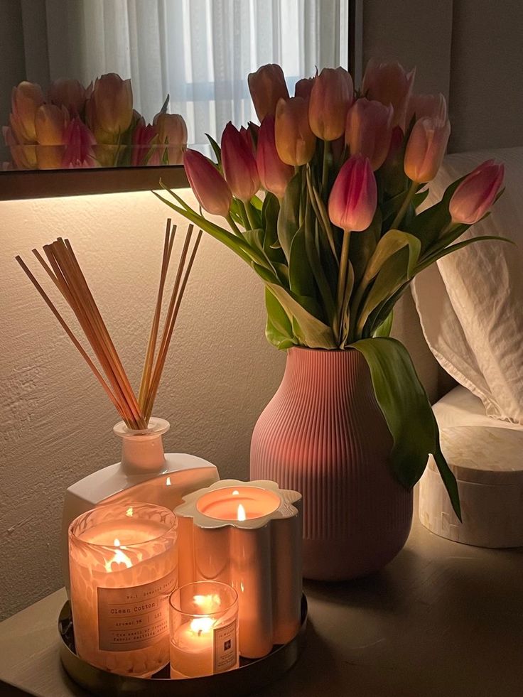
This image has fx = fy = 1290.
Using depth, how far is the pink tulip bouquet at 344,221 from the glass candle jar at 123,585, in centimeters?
about 32.6 cm
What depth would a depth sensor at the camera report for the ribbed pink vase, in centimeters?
about 107.6 cm
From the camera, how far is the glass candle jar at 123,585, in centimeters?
about 93.5 cm
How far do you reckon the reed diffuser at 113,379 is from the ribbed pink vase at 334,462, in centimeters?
about 20.0 cm
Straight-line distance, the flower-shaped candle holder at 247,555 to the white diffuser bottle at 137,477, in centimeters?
about 11.3 cm
